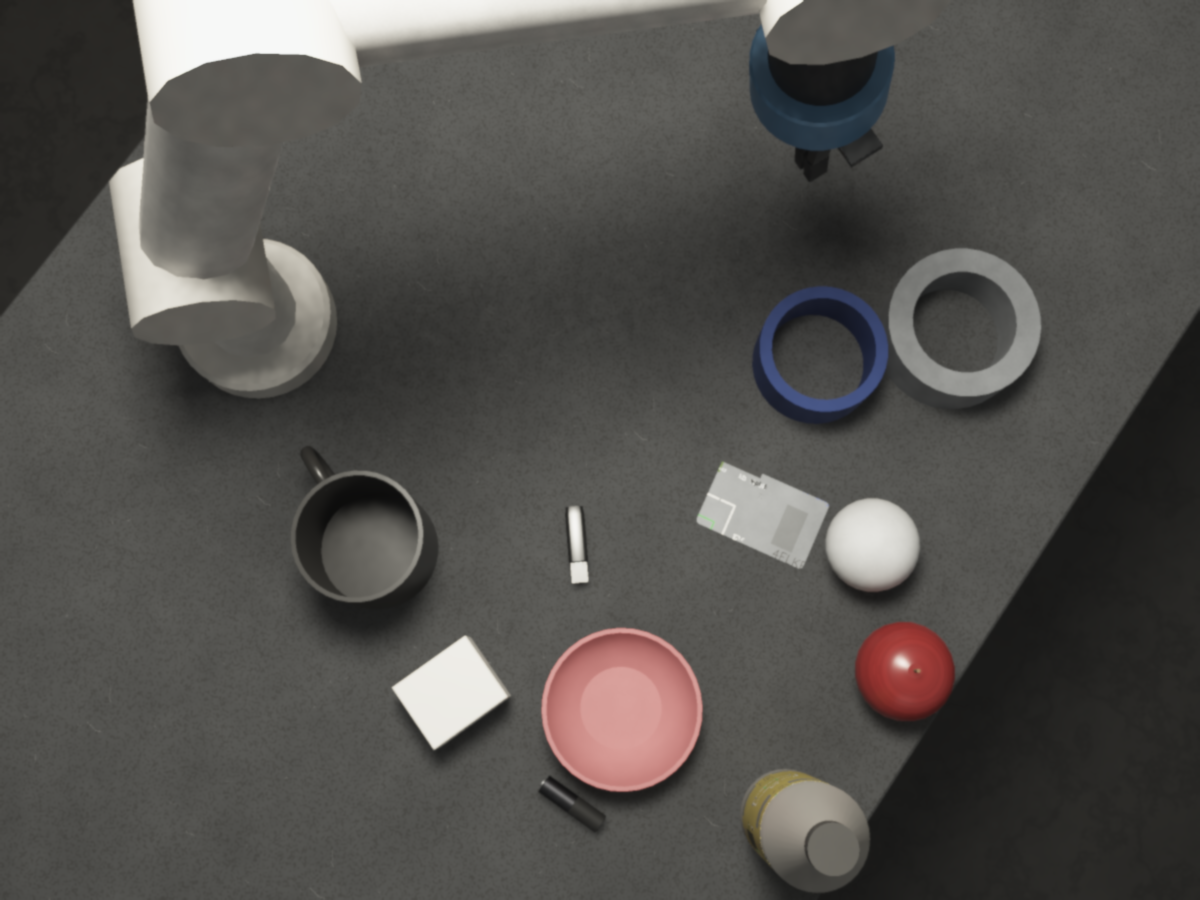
<question>Which one's further back, the battery at (572, 803) or pixel (1083, 691)?</question>
<answer>Pixel (1083, 691)</answer>
<question>Need depth of the card at (762, 513) from the camera. (in cm)</question>
<answer>Approximately 102.3 cm</answer>
<question>Between the bottle at (805, 830) and pixel (1115, 207), what's closest to the camera?</question>
<answer>The bottle at (805, 830)</answer>
<question>Straight-line distance, the card at (762, 513) to the battery at (572, 803) (cm)?</question>
<answer>Approximately 25.2 cm</answer>
